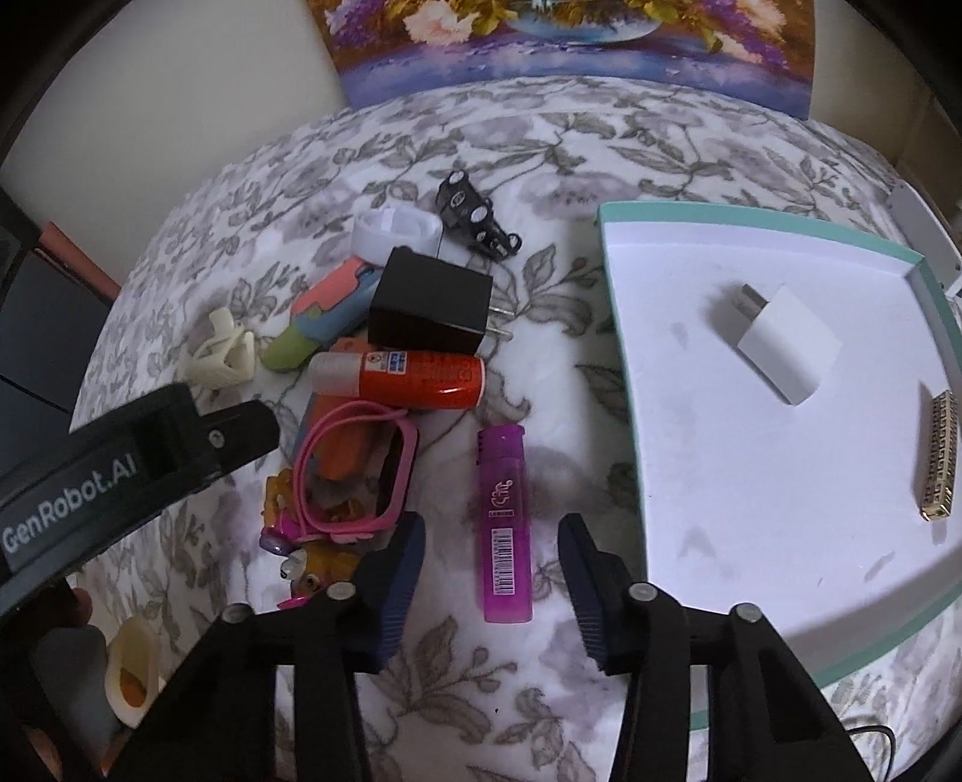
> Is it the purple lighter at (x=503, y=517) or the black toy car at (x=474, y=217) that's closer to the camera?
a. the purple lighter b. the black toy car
a.
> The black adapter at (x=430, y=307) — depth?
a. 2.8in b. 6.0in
b.
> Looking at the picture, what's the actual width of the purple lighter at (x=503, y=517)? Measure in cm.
2.0cm
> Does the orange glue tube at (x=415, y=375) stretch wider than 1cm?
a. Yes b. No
a.
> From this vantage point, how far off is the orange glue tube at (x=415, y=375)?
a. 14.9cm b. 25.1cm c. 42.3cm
a.
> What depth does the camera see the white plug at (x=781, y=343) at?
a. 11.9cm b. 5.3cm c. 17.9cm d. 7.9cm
a.
